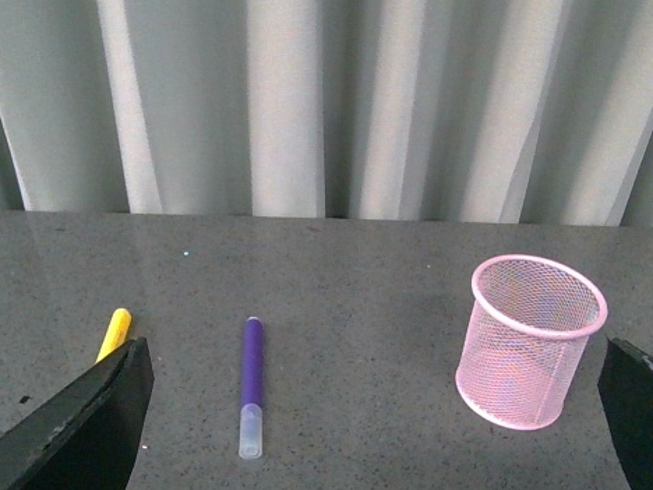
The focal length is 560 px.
What depth would a depth sensor at the camera report for the spot at [189, 278]?
Roughly 55.3cm.
Quick one: depth of the spot at [522, 303]?
Somewhere near 43.9cm.
Please tell me the depth of the spot at [162, 432] as seen from the camera.
I'd say 39.2cm.
How far into the scene is the spot at [201, 426], counting from the camera?
Approximately 39.7cm.
What depth does the camera see the spot at [62, 312] at?
It's roughly 50.1cm from the lens.
